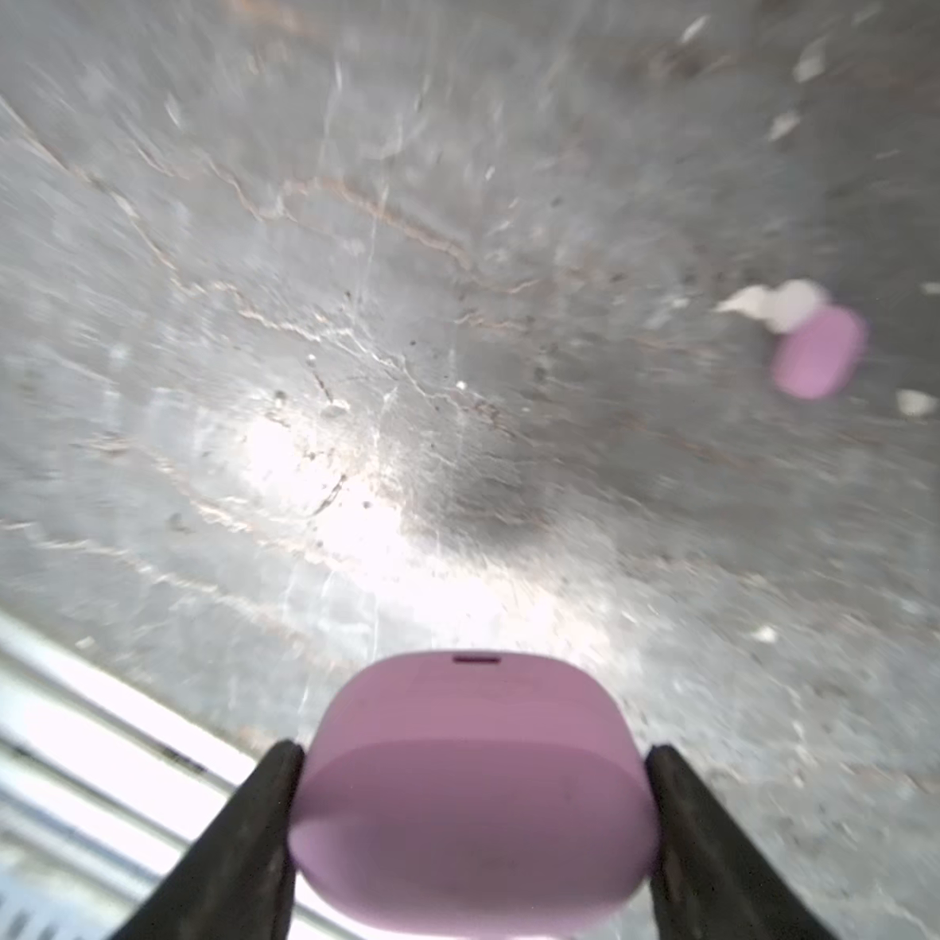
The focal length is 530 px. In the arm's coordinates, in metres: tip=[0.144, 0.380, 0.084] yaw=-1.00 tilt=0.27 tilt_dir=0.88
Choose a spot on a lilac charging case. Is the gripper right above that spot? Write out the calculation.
Lilac charging case: at (471, 813)
Where the gripper would land: (469, 768)
Offset right in the image: about 0.001 m
Offset up in the image: about 0.001 m
Image right, in the arm's axes = (cos(yaw), sin(yaw)) = (cos(-1.00), sin(-1.00)) = (0.540, -0.841)
Image up, in the arm's axes = (-sin(yaw), cos(yaw)) = (0.841, 0.540)
Move = offset right * image right + offset up * image up = 0.001 * (0.540, -0.841) + 0.001 * (0.841, 0.540) = (0.001, 0.000) m
Target = tip + move = (0.144, 0.380) + (0.001, 0.000) = (0.145, 0.380) m
Length of the move = sqrt(0.001^2 + 0.000^2) = 0.001 m
Lined up (within 0.02 m)? 0.001 < 0.02, so yes
